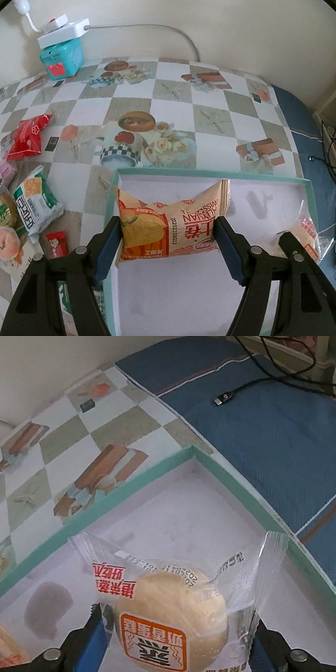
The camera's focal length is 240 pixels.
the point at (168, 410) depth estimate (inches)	10.0
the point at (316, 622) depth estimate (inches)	4.8
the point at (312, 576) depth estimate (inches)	4.8
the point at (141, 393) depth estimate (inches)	11.3
